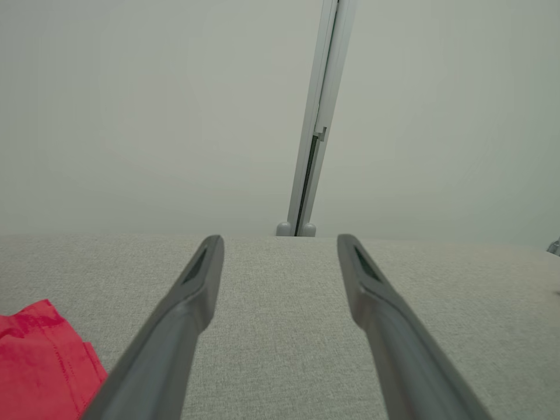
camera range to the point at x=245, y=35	0.597 m.
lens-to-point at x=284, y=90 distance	0.653 m.
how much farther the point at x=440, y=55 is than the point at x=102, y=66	0.101 m.
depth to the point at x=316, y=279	0.340 m.
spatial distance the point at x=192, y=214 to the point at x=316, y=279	0.483 m.
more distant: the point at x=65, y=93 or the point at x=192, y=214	The point at x=192, y=214.
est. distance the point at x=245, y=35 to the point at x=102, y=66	0.289 m.
